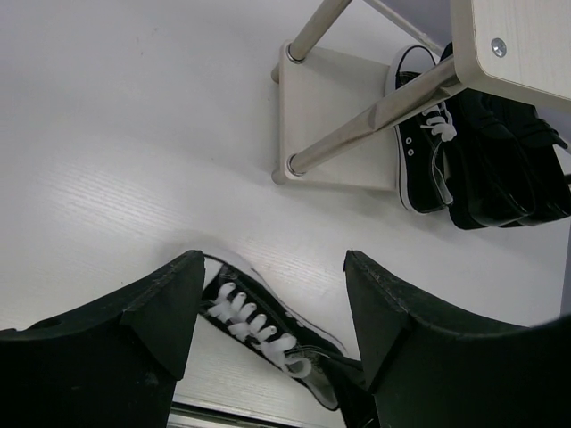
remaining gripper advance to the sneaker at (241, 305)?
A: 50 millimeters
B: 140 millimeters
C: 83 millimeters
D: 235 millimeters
C
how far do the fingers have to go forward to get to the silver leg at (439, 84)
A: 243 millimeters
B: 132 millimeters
B
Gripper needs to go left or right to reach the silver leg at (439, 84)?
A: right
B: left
A
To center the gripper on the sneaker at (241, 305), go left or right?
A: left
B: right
A
